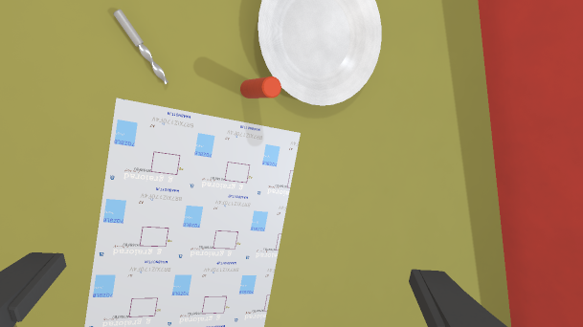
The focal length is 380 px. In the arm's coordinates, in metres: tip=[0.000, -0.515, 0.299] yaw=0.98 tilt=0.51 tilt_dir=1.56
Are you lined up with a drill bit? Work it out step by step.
Drill bit: pixel (139, 43)
Spot straight below the gripper: (137, 144)
Offset right in the picture ≈ 0.003 m
Offset up in the picture ≈ 0.100 m
Picture right, in the arm's axes = (cos(yaw), sin(yaw)) = (cos(0.98), sin(0.98)) = (0.557, 0.830)
Picture up, in the arm's axes = (-sin(yaw), cos(yaw)) = (-0.830, 0.557)
Move = offset right × picture right + offset up × picture up = 0.003 × (0.557, 0.830) + 0.100 × (-0.830, 0.557) = (-0.081, 0.058) m
Target = tip + move = (0.000, -0.515) + (-0.081, 0.058) = (-0.081, -0.457) m
Length of the move = √((-0.081)² + 0.058²) = 0.100 m
Lined up (within 0.02 m)? 0.100 ≥ 0.02, so no
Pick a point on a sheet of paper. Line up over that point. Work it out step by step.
Sheet of paper: pixel (188, 228)
Spot straight below the gripper: (137, 144)
Offset right in the picture ≈ 0.052 m
Offset up in the picture ≈ -0.094 m
Picture right, in the arm's axes = (cos(yaw), sin(yaw)) = (cos(0.98), sin(0.98)) = (0.557, 0.830)
Picture up, in the arm's axes = (-sin(yaw), cos(yaw)) = (-0.830, 0.557)
Move = offset right × picture right + offset up × picture up = 0.052 × (0.557, 0.830) + (-0.094) × (-0.830, 0.557) = (0.107, -0.009) m
Target = tip + move = (0.000, -0.515) + (0.107, -0.009) = (0.107, -0.524) m
Length of the move = √(0.107² + (-0.009)²) = 0.107 m
Lined up already (within 0.02 m)? 0.107 ≥ 0.02, so no
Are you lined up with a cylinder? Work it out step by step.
Cylinder: pixel (260, 88)
Spot straight below the gripper: (137, 144)
Offset right in the picture ≈ 0.109 m
Offset up in the picture ≈ 0.062 m
Picture right, in the arm's axes = (cos(yaw), sin(yaw)) = (cos(0.98), sin(0.98)) = (0.557, 0.830)
Picture up, in the arm's axes = (-sin(yaw), cos(yaw)) = (-0.830, 0.557)
Move = offset right × picture right + offset up × picture up = 0.109 × (0.557, 0.830) + 0.062 × (-0.830, 0.557) = (0.009, 0.125) m
Target = tip + move = (0.000, -0.515) + (0.009, 0.125) = (0.009, -0.390) m
Length of the move = √(0.009² + 0.125²) = 0.125 m
Lined up (within 0.02 m)? 0.125 ≥ 0.02, so no
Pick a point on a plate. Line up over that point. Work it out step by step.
Plate: pixel (320, 46)
Spot straight below the gripper: (137, 144)
Offset right in the picture ≈ 0.207 m
Offset up in the picture ≈ 0.119 m
Picture right, in the arm's axes = (cos(yaw), sin(yaw)) = (cos(0.98), sin(0.98)) = (0.557, 0.830)
Picture up, in the arm's axes = (-sin(yaw), cos(yaw)) = (-0.830, 0.557)
Move = offset right × picture right + offset up × picture up = 0.207 × (0.557, 0.830) + 0.119 × (-0.830, 0.557) = (0.017, 0.238) m
Target = tip + move = (0.000, -0.515) + (0.017, 0.238) = (0.017, -0.277) m
Length of the move = √(0.017² + 0.238²) = 0.239 m
Lined up already (within 0.02 m)? 0.239 ≥ 0.02, so no
